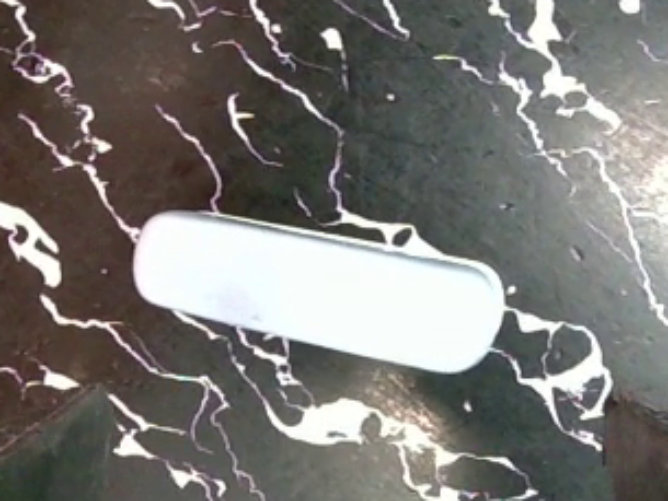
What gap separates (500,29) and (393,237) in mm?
71

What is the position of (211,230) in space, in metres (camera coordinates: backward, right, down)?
(-0.239, -0.034, -0.005)

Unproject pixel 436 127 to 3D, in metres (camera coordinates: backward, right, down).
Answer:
(-0.267, 0.032, -0.038)

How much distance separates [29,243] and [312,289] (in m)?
0.120

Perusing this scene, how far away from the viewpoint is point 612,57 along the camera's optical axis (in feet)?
0.841

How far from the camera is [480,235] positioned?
265 mm

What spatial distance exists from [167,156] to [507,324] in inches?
4.83

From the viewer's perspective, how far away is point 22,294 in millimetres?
295

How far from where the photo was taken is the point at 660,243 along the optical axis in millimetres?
255

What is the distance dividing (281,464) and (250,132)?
4.29 inches

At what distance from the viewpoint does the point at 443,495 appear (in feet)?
0.885

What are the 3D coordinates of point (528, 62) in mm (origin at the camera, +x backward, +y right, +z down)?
(-261, 59, -57)

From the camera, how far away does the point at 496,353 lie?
10.44 inches

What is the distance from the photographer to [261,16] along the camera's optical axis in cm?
27.6

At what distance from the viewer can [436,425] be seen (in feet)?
0.884

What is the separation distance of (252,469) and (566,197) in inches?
5.27

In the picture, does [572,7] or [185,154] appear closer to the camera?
[572,7]

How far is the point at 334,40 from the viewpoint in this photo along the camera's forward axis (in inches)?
10.72

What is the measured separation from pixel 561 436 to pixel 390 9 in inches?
5.64

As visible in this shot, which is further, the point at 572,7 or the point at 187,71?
the point at 187,71
